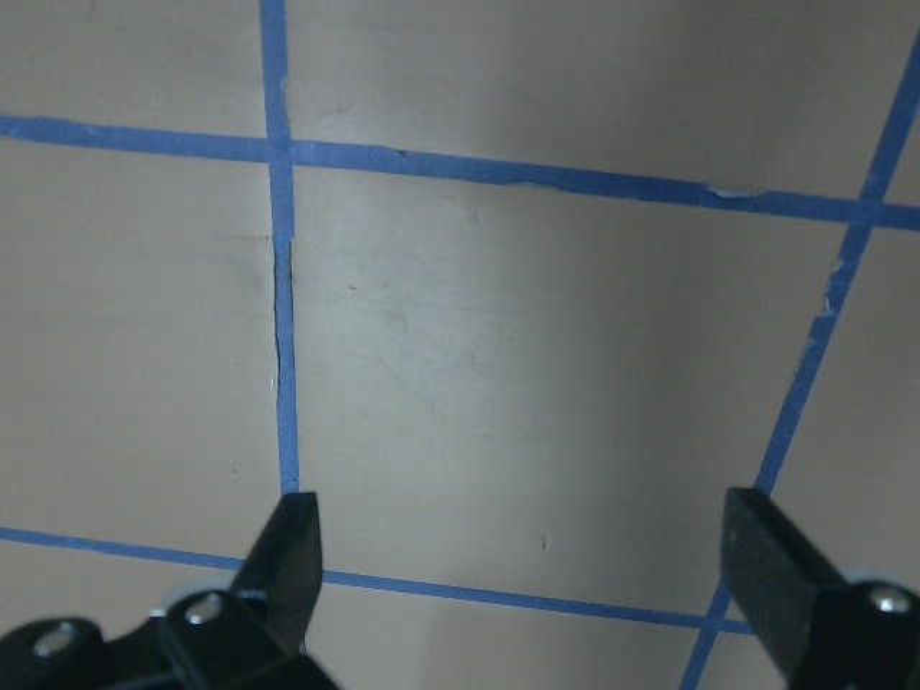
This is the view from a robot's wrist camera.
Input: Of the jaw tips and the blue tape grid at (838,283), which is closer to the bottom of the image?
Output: the jaw tips
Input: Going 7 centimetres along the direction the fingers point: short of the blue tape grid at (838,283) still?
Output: yep
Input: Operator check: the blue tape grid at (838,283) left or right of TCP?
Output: right
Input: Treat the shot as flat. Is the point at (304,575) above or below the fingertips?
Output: below
